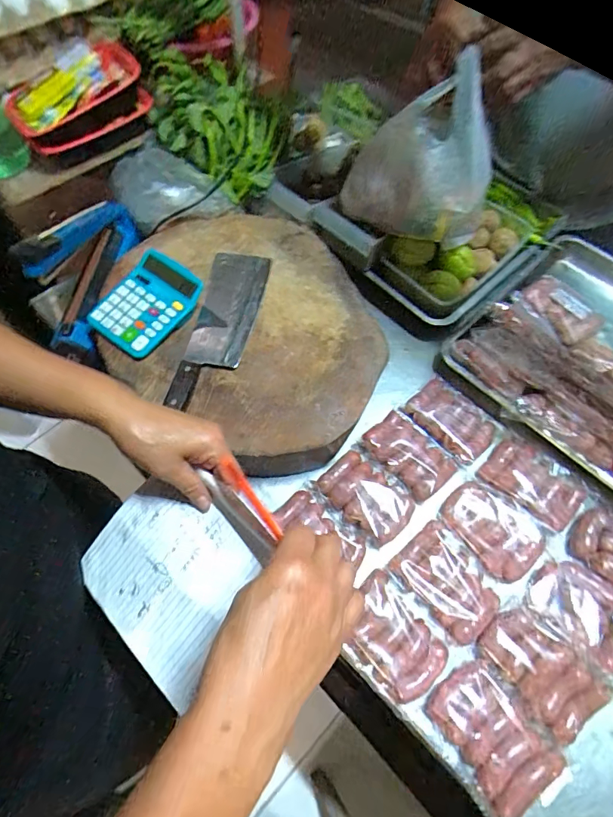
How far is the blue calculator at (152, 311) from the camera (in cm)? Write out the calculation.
Opposite edges: (184, 266), (111, 343)
True size ≈ 15.7 cm
Apparent size = sqrt((184 - 111)^2 + (343 - 266)^2) = 106 px
Focal length ≈ 430 px
Distance = focal length * true size / apparent size = 430 * 15.7 / 106 = 63.7 cm
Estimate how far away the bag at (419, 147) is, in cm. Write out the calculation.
Opposite edges: (460, 53), (458, 245)
True size ≈ 29.1 cm
Apparent size = sqrt((460 - 458)^2 + (245 - 53)^2) = 192 px
Distance = focal length * true size / apparent size = 430 * 29.1 / 192 = 65.2 cm
